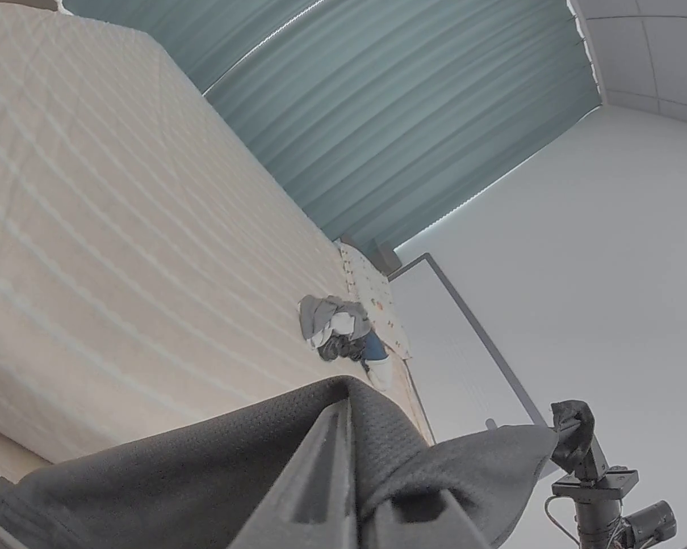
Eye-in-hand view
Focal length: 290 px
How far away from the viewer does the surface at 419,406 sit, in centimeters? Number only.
128.5
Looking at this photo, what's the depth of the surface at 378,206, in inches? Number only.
82.3
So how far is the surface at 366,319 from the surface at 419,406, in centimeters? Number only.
61.4
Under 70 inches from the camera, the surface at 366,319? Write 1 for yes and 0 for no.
1
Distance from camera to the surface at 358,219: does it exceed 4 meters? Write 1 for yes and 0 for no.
0
